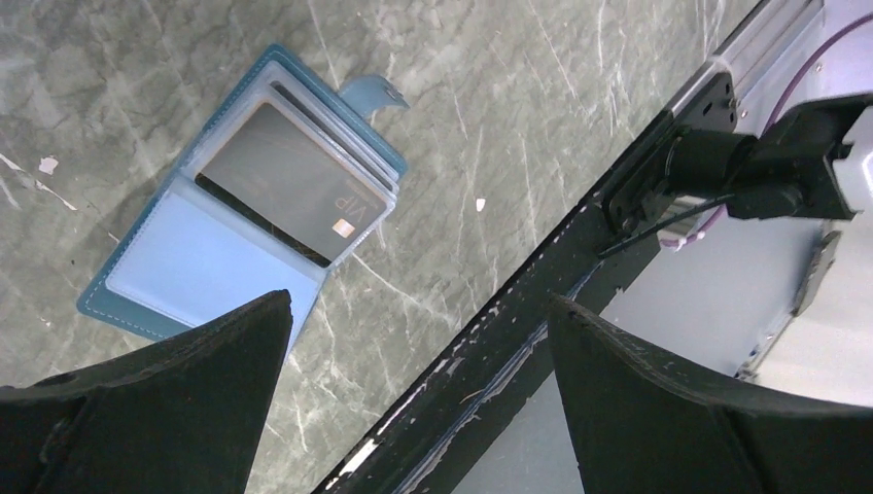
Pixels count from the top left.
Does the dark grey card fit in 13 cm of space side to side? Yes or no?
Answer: Yes
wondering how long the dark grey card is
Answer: Around 8.4 cm long.
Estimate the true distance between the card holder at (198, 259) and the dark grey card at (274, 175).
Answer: approx 5.6 cm
